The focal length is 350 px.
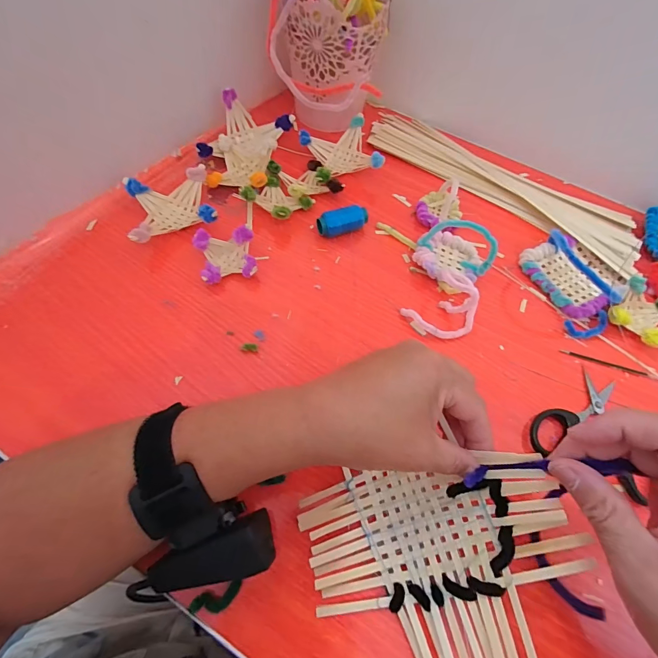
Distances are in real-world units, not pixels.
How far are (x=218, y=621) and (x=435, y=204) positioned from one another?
1.418ft

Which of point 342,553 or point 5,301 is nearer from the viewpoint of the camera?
point 342,553

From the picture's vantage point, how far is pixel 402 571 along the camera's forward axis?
0.24 meters

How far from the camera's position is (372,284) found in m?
0.37

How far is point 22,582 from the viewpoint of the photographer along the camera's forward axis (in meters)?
0.17

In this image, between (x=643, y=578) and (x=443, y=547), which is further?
(x=443, y=547)

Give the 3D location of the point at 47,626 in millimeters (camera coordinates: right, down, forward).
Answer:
(-285, 301, 366)

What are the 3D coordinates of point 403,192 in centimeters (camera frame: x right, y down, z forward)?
(9.2, -16.8, 43.3)

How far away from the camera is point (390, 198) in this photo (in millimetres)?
429

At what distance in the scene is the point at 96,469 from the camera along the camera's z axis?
0.19m

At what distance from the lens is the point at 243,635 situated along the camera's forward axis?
0.753 feet

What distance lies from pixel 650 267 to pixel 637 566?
1.151 feet

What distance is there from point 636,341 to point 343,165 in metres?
0.38

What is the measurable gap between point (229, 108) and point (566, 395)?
1.568 feet

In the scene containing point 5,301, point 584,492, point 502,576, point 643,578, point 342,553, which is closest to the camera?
point 643,578

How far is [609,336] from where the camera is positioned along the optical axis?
35.0 cm

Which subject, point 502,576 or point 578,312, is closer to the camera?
point 502,576

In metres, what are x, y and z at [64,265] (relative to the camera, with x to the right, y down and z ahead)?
(-0.267, -0.065, 0.358)

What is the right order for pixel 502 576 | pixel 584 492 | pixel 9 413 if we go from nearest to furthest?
pixel 584 492 < pixel 502 576 < pixel 9 413

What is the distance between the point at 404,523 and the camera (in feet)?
0.83

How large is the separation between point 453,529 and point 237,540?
14.2 centimetres

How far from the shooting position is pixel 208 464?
19.0cm

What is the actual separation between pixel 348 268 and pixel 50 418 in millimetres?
294
